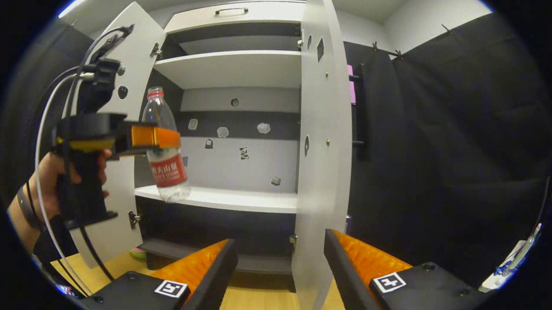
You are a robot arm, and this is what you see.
**Question:** What distance is the point at (148, 54) from the camera at (meters)? Number only.
**Answer:** 0.408

**Question:** Give the depth of the point at (336, 214) relative to the camera. Measure in meters. Number only.
**Answer:** 0.177

**Question:** Please identify which of the point at (138, 170) and the point at (369, 57) is nearest the camera.
**Answer:** point at (138, 170)

**Question:** How far are the point at (148, 54) and the point at (369, 57) from each other (meters)? Number only.
**Answer:** 1.171

**Question:** What's the z-distance of the point at (141, 226) from the camera (meters)? Number only.
**Answer:** 0.458

**Question:** How far apart are the point at (336, 214) and the point at (141, 226) in real space, point to point (meters)? Number only.
**Answer:** 0.600

**Question:** Depth to the point at (373, 46), please. Measure in meters. Number only.
**Answer:** 0.955

